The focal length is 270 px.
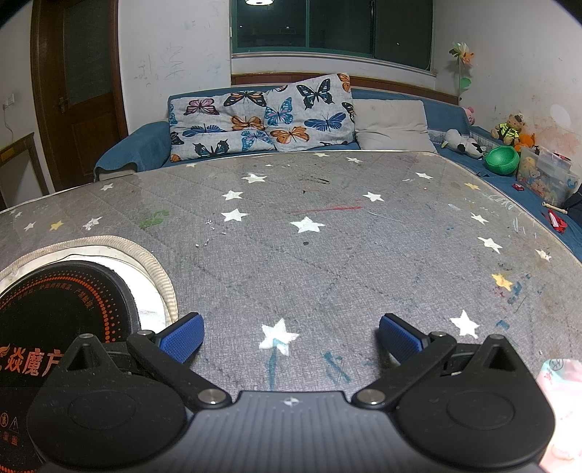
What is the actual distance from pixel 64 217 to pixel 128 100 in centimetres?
163.3

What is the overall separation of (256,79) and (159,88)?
668 millimetres

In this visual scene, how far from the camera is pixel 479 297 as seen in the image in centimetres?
19.4

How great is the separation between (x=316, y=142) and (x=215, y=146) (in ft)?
1.865

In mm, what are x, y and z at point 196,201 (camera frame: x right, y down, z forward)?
(-117, -61, 312)

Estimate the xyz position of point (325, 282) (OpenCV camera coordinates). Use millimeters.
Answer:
(26, 25, 211)

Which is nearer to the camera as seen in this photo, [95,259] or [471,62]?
[95,259]

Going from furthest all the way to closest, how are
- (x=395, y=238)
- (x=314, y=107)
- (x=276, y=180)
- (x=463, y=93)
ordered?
(x=463, y=93) → (x=314, y=107) → (x=276, y=180) → (x=395, y=238)

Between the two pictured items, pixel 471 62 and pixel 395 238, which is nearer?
pixel 395 238

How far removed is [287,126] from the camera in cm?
141.5

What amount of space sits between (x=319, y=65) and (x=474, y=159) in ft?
4.614

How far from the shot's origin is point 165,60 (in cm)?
127.7

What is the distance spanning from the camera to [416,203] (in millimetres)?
325

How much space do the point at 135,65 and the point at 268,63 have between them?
3.385 ft

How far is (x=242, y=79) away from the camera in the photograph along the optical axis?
152.9cm

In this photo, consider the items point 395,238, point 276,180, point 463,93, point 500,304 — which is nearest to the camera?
point 500,304

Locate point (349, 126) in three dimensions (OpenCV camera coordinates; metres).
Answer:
(0.346, -0.751, 1.474)

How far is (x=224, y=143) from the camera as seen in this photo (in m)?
1.326

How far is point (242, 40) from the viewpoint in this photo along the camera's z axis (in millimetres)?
1765

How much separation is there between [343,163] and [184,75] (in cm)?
159.3

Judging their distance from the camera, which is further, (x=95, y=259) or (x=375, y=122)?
(x=375, y=122)

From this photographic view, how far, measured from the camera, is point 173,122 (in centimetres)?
133.2

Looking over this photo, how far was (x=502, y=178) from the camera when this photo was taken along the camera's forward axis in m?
1.150
